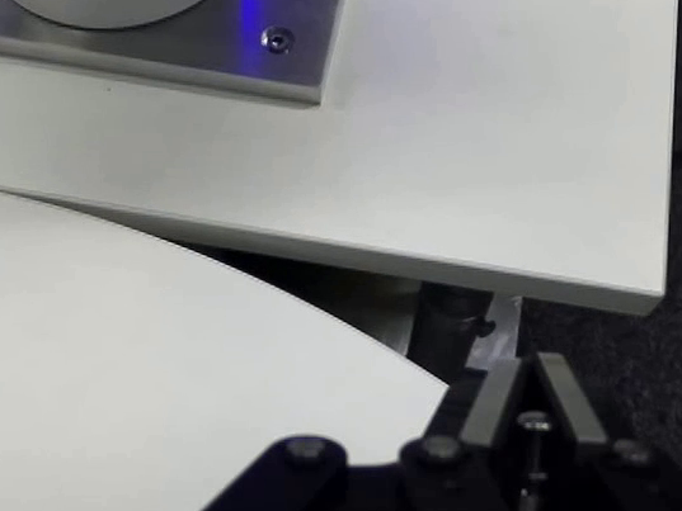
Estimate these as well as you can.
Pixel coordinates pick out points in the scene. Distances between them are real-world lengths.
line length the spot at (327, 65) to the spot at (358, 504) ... 342 mm
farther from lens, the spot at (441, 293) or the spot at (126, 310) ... The spot at (441, 293)
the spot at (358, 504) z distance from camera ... 126 mm
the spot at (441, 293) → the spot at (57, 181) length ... 202 mm
